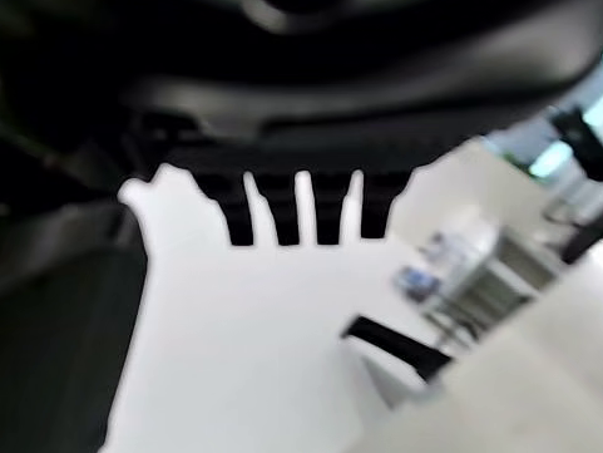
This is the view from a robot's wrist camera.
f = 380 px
Determine whether the spot at pixel [131, 158] is positioned at a distance of less than 0.08 m from the camera. Answer: Yes
Which is nearer to us in this shot, the spot at pixel [588, 260] or the spot at pixel [117, 387]? Answer: The spot at pixel [117, 387]
dist the spot at pixel [513, 421] to the spot at pixel [131, 158]? Answer: 0.391 m
how far away is the spot at pixel [513, 421] from the camera in this shot Answer: 0.326 m
Measure the spot at pixel [142, 172] to the spot at pixel [72, 426], straight line. Answer: 0.046 m
Where along the depth axis is the spot at pixel [72, 426], counting from the camera? Answer: 0.065 m
depth of the spot at pixel [351, 134] Answer: 0.067 m
The spot at pixel [142, 172] is how far from the camera? Answer: 0.069 m
